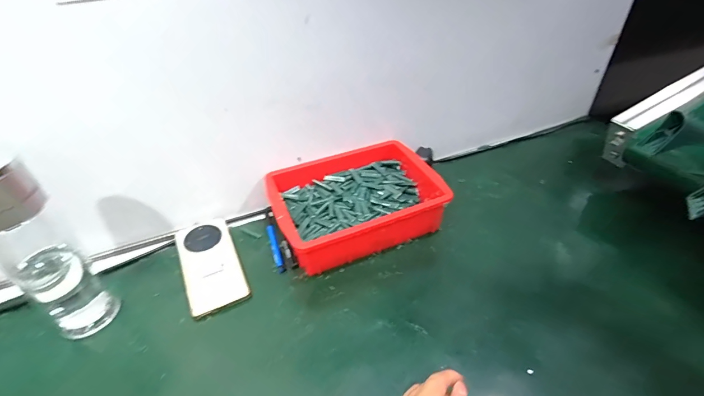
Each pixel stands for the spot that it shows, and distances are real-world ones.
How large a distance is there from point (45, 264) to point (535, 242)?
0.655 metres

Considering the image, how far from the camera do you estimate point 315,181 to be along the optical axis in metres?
0.618

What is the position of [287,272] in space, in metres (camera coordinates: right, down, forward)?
(-0.092, 0.107, 0.521)

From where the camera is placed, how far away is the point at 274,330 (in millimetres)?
448

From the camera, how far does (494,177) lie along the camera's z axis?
66.9 centimetres

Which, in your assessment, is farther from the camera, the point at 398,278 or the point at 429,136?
the point at 429,136

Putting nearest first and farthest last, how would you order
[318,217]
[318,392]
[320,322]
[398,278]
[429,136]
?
[318,392] < [320,322] < [398,278] < [318,217] < [429,136]

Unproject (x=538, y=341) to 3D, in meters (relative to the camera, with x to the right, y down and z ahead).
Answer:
(0.223, 0.172, 0.429)

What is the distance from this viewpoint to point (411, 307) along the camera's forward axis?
46.6 cm

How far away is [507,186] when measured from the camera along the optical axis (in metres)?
0.655

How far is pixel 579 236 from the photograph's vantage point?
0.569 metres

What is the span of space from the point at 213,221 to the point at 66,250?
19.5cm

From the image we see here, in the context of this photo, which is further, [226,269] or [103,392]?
[226,269]

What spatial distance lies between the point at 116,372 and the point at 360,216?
0.366 metres

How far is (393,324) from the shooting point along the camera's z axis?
449mm

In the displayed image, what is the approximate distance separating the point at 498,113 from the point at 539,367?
774 millimetres

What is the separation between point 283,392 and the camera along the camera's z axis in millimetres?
392

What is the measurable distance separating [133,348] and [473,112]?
37.99 inches

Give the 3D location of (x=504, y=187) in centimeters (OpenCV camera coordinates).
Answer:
(27.6, -1.9, 65.4)

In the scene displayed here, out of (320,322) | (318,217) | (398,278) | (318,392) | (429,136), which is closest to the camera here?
(318,392)

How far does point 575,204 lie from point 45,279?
76.8 centimetres

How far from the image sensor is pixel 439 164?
0.718 metres

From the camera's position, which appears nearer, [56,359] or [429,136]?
[56,359]
